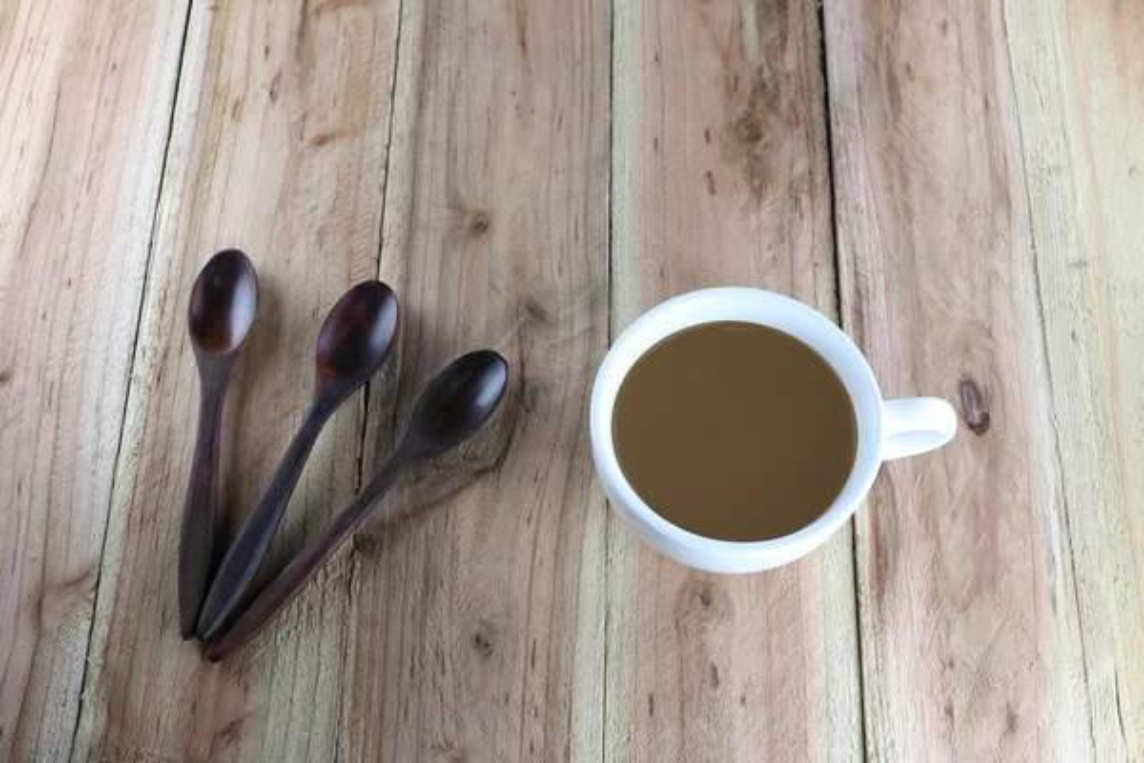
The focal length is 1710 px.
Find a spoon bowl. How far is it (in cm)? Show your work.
Position in the image: (357, 334)
Opposite edges: (328, 386), (384, 285)
Apparent size = sqrt((384 - 328)^2 + (386 - 285)^2) = 115 px
Actual size ≈ 3.9 cm
Distance from the camera = focal length * actual size / apparent size = 1710 * 3.9 / 115 = 58.0 cm
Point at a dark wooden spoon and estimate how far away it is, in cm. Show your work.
Position in the image: (214, 372)
Opposite edges: (183, 636), (229, 250)
Apparent size = sqrt((229 - 183)^2 + (636 - 250)^2) = 389 px
Actual size ≈ 13.3 cm
Distance from the camera = focal length * actual size / apparent size = 1710 * 13.3 / 389 = 58.5 cm
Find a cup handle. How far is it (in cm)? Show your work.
Position in the image: (916, 426)
Opposite edges: (883, 435), (956, 412)
Apparent size = sqrt((956 - 883)^2 + (435 - 412)^2) = 77 px
Actual size ≈ 2.4 cm
Distance from the camera = focal length * actual size / apparent size = 1710 * 2.4 / 77 = 53.3 cm
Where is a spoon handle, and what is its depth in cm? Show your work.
Position in the image: (201, 508)
Opposite edges: (187, 638), (214, 382)
Apparent size = sqrt((214 - 187)^2 + (638 - 382)^2) = 257 px
Actual size ≈ 8.5 cm
Distance from the camera = focal length * actual size / apparent size = 1710 * 8.5 / 257 = 56.6 cm
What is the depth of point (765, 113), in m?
0.634
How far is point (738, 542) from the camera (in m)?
0.528
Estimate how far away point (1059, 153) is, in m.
0.630
